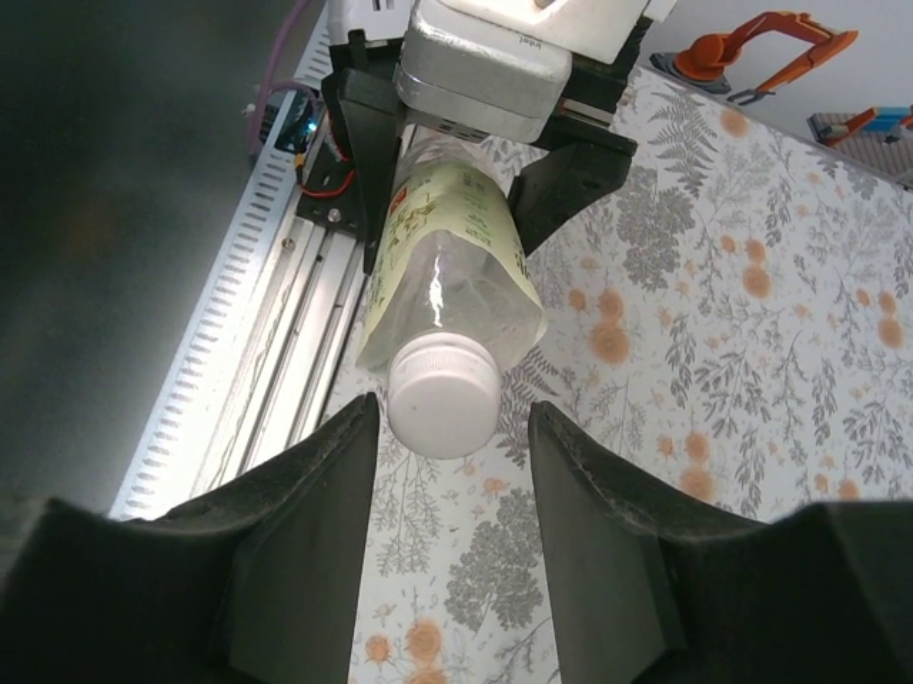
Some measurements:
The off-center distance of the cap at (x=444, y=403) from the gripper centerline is 2 mm to the left.
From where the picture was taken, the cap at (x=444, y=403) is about 142 mm away.
